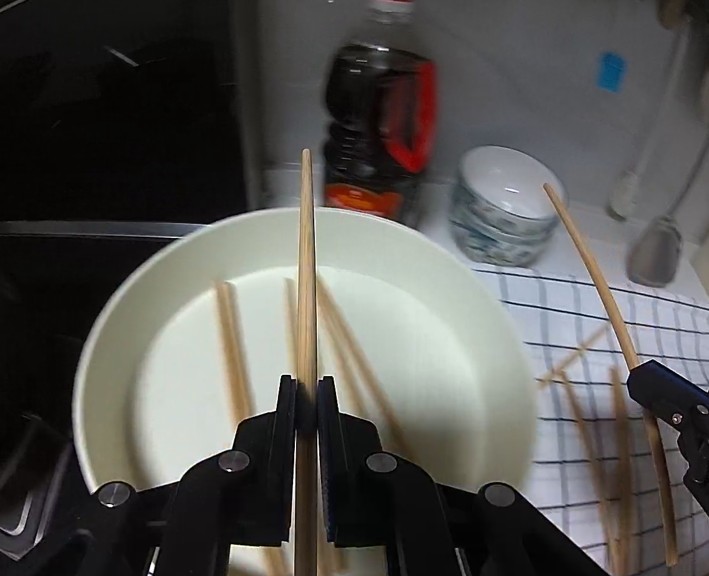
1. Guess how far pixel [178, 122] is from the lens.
30.0 centimetres
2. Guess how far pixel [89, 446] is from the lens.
16.2 centimetres
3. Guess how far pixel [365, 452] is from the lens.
8.8 centimetres
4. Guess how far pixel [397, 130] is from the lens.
30.2 centimetres
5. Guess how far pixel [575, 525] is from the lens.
22.6 centimetres
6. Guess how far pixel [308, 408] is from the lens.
12.3 centimetres
